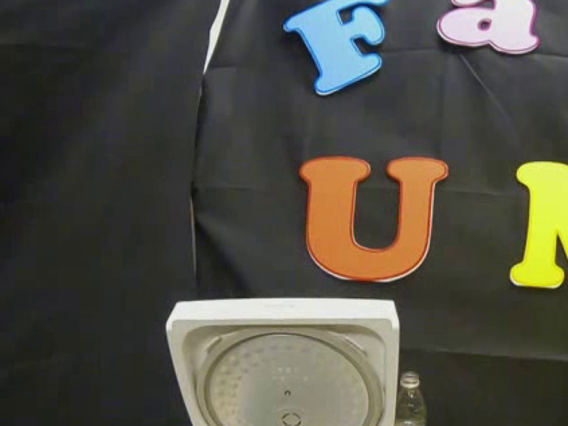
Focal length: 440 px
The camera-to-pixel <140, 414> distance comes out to 83.8 centimetres.
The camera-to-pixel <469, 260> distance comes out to 78.1 centimetres.
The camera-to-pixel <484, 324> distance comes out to 74.6 centimetres.
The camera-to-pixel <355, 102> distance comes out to 92.9 centimetres.
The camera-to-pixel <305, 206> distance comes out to 94.7 centimetres.
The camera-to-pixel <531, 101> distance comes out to 76.2 centimetres.
